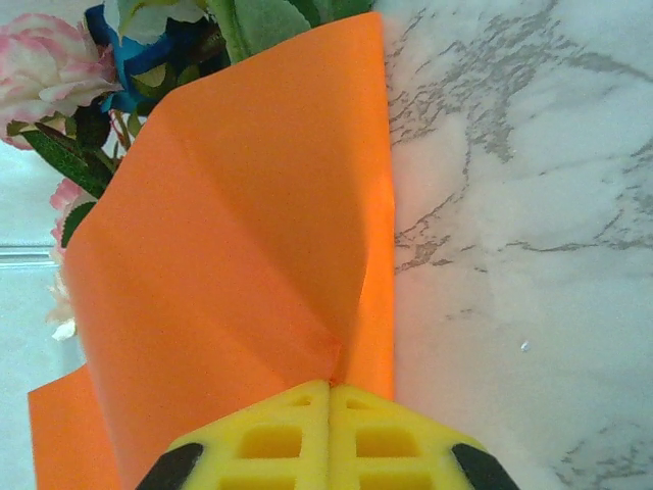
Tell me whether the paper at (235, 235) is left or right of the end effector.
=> left
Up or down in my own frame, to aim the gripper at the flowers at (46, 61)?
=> up
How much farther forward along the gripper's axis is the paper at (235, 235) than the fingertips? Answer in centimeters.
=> 5.7 cm
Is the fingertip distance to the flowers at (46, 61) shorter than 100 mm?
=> no
